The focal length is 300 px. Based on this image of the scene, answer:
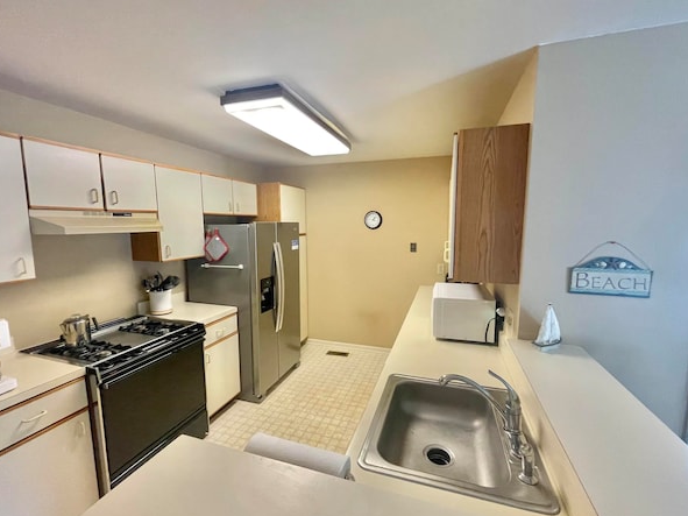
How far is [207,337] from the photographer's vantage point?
2450 mm

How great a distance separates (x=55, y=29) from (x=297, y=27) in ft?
3.05

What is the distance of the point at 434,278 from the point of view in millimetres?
3630

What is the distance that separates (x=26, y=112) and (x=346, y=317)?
3392 millimetres

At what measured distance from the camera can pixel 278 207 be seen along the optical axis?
3.42 metres

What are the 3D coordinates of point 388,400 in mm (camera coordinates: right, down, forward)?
(197, 628, 1307)

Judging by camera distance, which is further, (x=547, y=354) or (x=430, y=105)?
(x=430, y=105)

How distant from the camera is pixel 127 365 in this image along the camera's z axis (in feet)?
5.66

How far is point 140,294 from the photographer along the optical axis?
2.55 meters

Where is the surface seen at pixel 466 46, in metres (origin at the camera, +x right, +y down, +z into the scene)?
(0.53, -0.92, 1.30)

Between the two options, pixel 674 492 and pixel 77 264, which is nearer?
pixel 674 492

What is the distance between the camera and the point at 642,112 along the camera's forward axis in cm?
123

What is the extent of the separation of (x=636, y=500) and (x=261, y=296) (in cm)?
260

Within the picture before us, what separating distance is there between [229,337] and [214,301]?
404 millimetres

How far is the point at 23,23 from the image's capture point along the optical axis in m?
1.13

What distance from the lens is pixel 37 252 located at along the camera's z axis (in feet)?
6.11

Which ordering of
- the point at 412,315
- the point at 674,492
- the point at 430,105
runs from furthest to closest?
the point at 412,315 > the point at 430,105 > the point at 674,492

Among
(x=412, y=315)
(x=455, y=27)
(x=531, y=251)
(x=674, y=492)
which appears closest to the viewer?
(x=674, y=492)

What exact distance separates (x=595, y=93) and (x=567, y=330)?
41.1 inches

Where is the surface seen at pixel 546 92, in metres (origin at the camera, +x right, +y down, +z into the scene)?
(0.89, -0.73, 1.32)

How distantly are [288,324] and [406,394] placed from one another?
2079 mm

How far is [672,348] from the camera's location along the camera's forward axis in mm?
1282
